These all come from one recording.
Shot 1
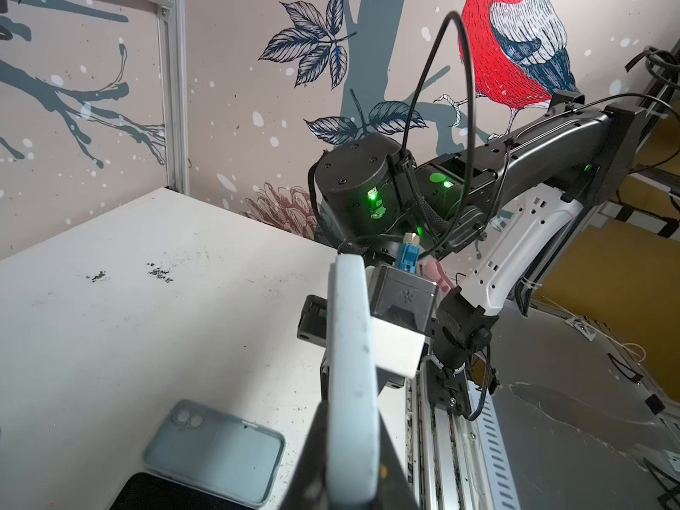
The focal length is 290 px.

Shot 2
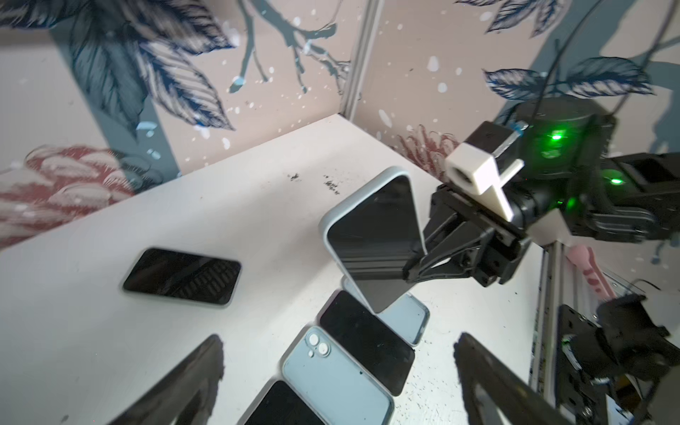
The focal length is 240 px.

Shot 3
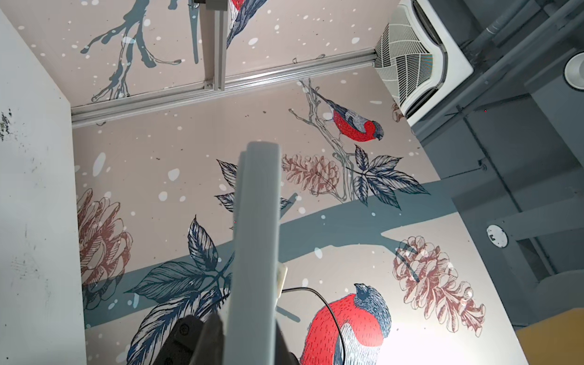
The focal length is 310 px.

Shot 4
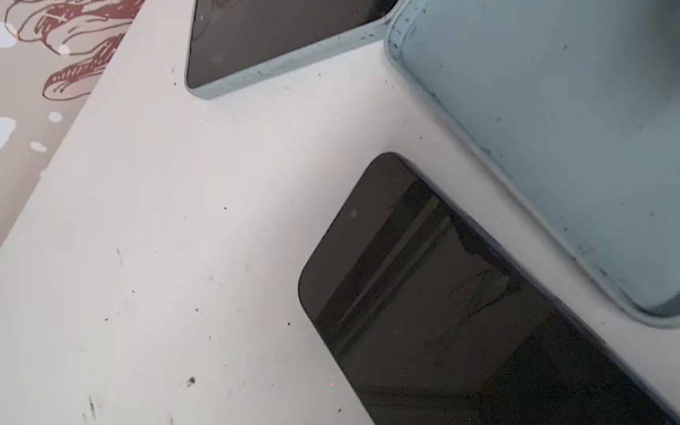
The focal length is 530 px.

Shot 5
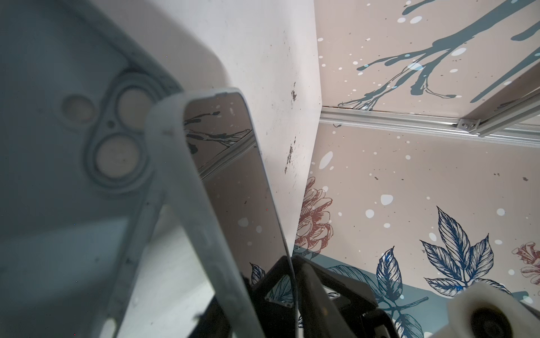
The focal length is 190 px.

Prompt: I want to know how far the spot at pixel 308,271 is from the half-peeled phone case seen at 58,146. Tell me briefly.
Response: Close to 9.7 cm.

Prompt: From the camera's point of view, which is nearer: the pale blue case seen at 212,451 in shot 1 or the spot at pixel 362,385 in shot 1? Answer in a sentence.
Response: I'd say the spot at pixel 362,385 in shot 1.

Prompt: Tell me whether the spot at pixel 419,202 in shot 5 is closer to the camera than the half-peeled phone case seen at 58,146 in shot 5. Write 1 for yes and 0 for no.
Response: 0

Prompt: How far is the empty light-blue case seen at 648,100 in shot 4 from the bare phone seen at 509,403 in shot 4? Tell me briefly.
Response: Just about 9.4 cm.

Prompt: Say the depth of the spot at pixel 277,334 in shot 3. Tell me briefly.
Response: Somewhere near 8.6 cm.

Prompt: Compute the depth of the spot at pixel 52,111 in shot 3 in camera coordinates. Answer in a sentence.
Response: It's roughly 61.9 cm from the lens.

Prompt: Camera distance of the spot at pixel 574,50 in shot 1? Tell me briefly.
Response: Estimated at 52.7 cm.

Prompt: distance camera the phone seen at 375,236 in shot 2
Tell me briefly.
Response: Close to 17.8 cm.

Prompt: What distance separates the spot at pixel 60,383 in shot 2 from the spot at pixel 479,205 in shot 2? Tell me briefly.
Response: Roughly 49.1 cm in a straight line.

